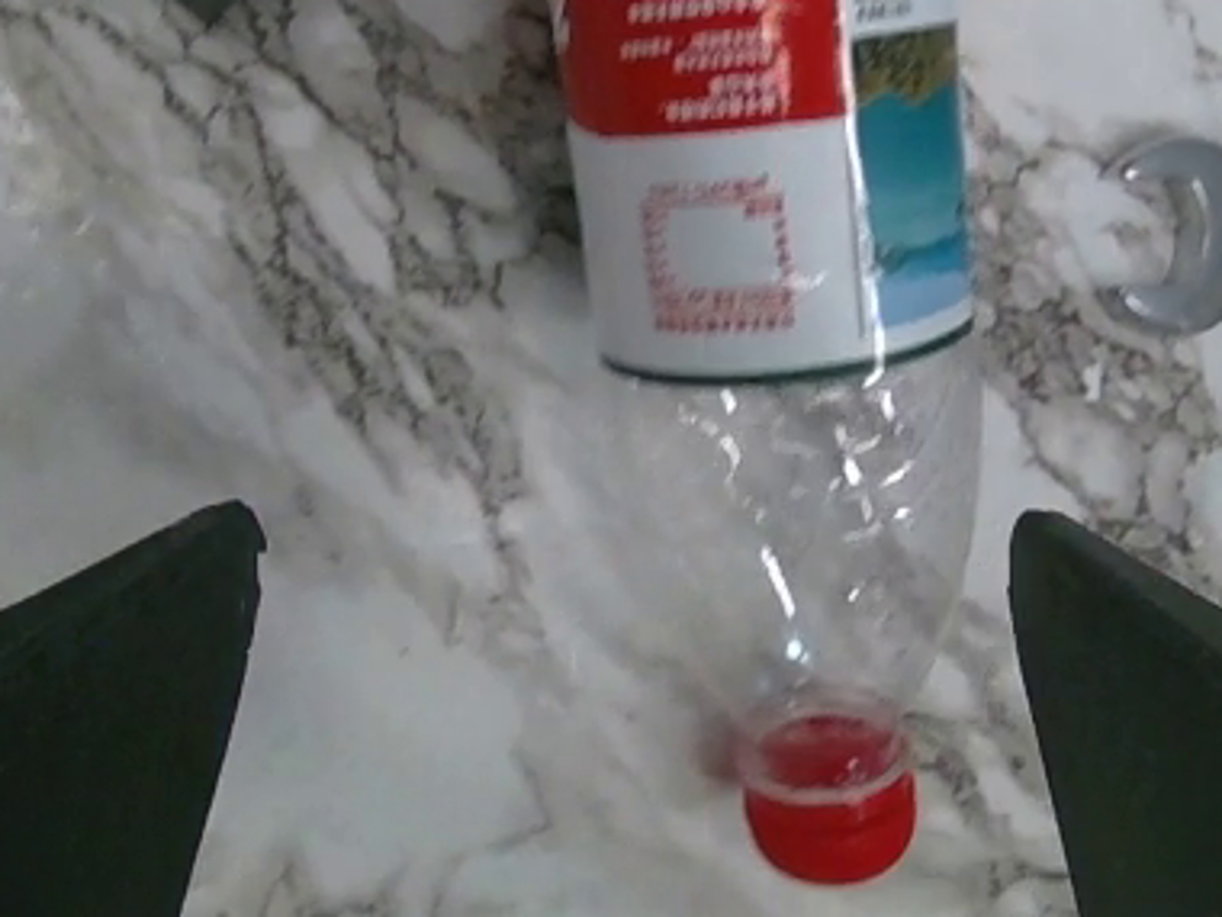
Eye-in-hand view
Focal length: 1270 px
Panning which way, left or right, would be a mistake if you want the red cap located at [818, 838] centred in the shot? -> left
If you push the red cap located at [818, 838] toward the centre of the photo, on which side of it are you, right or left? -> right
